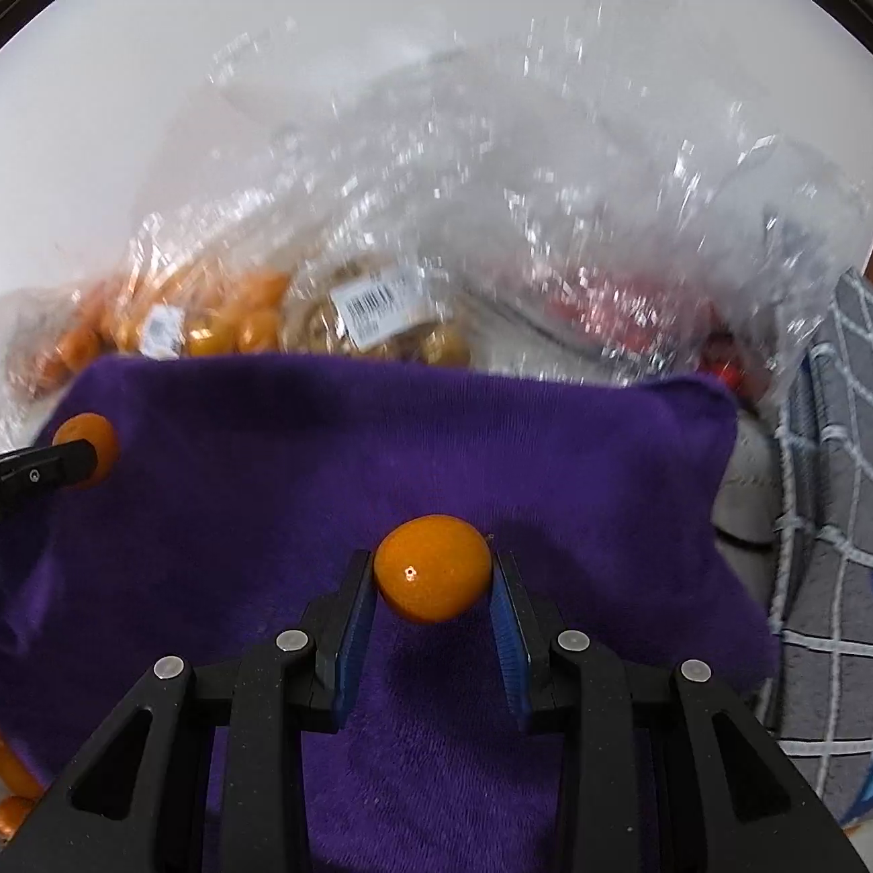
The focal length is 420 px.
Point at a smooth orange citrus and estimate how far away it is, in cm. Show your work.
Location: (433, 565)
Edges: (385, 600), (481, 536)
Apparent size = sqrt((481 - 385)^2 + (600 - 536)^2) = 115 px
True size: about 3.1 cm
Depth = focal length * true size / apparent size = 420 * 3.1 / 115 = 11.3 cm
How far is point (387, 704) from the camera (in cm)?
11.7
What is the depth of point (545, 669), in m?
0.069
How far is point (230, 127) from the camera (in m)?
0.183
